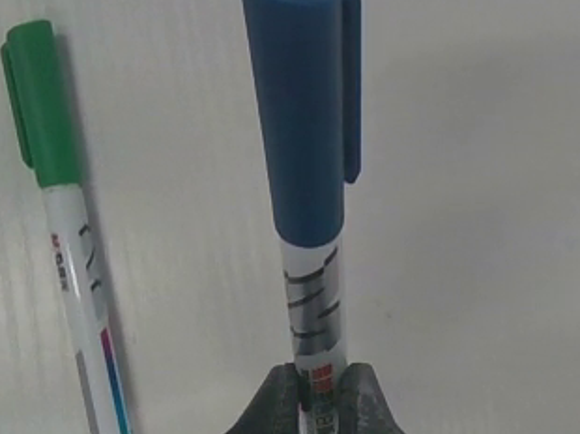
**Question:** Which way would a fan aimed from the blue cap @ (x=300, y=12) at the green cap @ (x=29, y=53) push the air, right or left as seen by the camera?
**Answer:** left

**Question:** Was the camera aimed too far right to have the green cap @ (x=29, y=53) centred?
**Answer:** yes

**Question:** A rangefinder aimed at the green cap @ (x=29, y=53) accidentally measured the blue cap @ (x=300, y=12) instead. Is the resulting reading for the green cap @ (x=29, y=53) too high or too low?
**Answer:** too low

